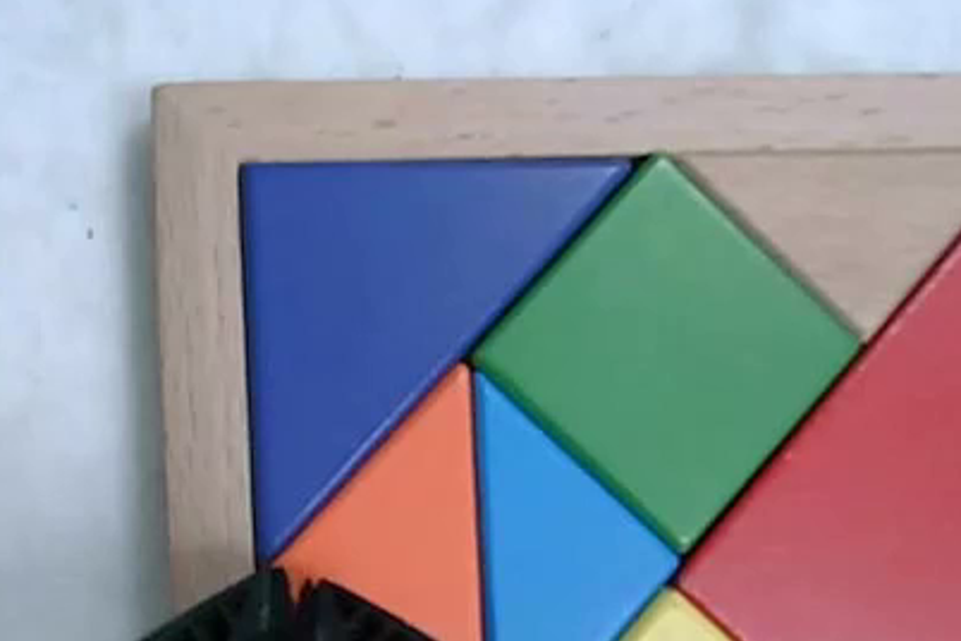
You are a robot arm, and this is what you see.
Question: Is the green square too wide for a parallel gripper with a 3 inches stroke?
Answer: no

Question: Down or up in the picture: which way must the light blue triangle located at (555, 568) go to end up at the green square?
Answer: up

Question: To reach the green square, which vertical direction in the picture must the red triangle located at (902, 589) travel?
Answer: up

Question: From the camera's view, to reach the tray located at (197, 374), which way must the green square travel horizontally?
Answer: left

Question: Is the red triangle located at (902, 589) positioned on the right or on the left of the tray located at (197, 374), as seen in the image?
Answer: right

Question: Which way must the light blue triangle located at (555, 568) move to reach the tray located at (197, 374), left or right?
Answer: left

